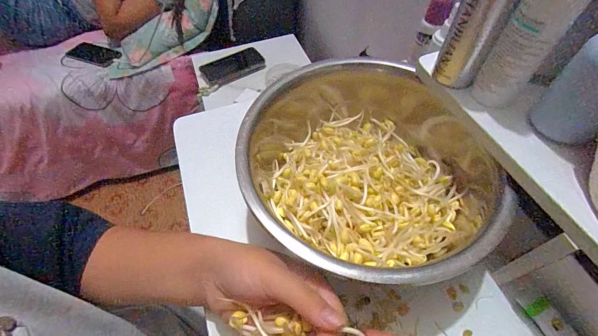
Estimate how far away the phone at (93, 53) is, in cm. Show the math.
Edges: (65, 55), (121, 53)
Physical size parallel to the image plane ~ 17.6 cm
Size in pixels = sqrt((121 - 65)**2 + (55 - 53)**2) = 56 px
Focal length ~ 290 px
Depth = focal length * physical size / size in pixels = 290 * 17.6 / 56 = 91.1 cm
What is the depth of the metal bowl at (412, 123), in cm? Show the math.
Edges: (236, 171), (506, 173)
Physical size parallel to the image plane ~ 27.0 cm
Size in pixels = sqrt((506 - 236)**2 + (173 - 171)**2) = 270 px
Depth = focal length * physical size / size in pixels = 290 * 27.0 / 270 = 29.0 cm
